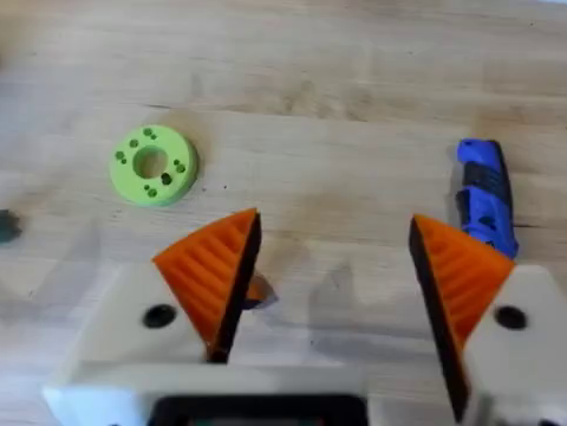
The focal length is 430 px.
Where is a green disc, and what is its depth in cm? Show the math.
Position in the image: (156, 159)
Opposite edges: (123, 197), (182, 137)
Apparent span = √((182 − 123)² + (197 − 137)²) = 84 px
Actual span ≈ 8.8 cm
Depth = focal length × actual span / apparent span = 430 × 8.8 / 84 = 45.0 cm
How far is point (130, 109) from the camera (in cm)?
50.2
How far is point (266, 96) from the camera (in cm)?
50.0
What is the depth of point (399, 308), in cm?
44.0
